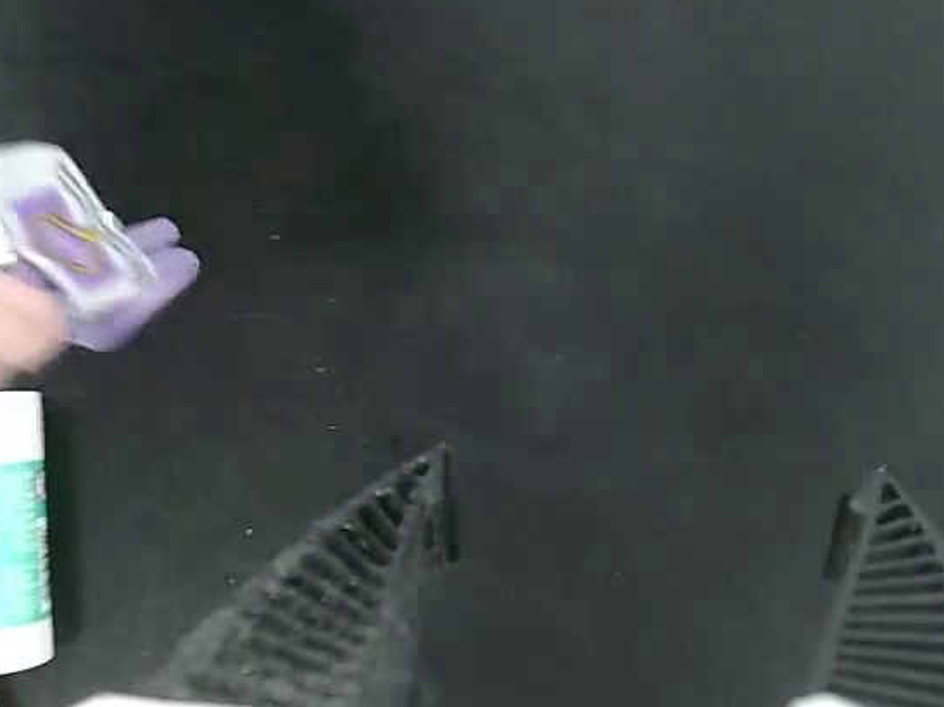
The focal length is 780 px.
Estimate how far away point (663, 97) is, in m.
0.292
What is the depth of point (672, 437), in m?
0.286
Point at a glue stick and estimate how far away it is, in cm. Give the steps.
Location: (12, 521)
Edge pixels: (14, 392), (14, 671)
Size in pixels = 671 - 392 = 279 px
Actual size ≈ 8.2 cm
Depth = focal length * actual size / size in pixels = 780 * 8.2 / 279 = 22.9 cm
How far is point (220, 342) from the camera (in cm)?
25.6
